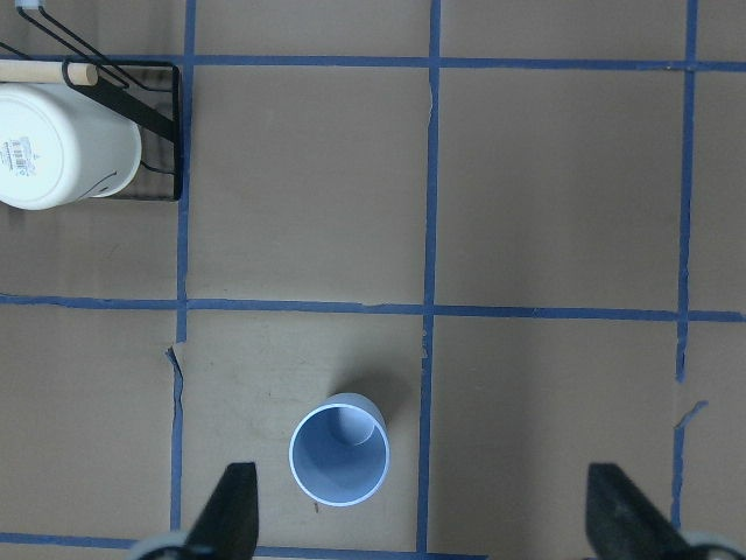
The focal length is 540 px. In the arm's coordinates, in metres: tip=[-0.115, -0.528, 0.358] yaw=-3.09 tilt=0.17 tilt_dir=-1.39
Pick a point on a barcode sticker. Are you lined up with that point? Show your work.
Barcode sticker: pixel (29, 158)
Where the gripper would land: (401, 361)
Offset right in the image ≈ -0.259 m
Offset up in the image ≈ 0.162 m
Image right, in the arm's axes = (cos(yaw), sin(yaw)) = (cos(-3.09), sin(-3.09)) = (-0.999, -0.052)
Image up, in the arm's axes = (-sin(yaw), cos(yaw)) = (0.052, -0.999)
Move = offset right * image right + offset up * image up = -0.259 * (-0.999, -0.052) + 0.162 * (0.052, -0.999) = (0.267, -0.148) m
Goal = tip + move = (-0.115, -0.528) + (0.267, -0.148) = (0.152, -0.676) m
Length of the move = sqrt(0.267^2 + (-0.148)^2) = 0.305 m
Lined up (within 0.02 m)? 0.305 >= 0.02, so no
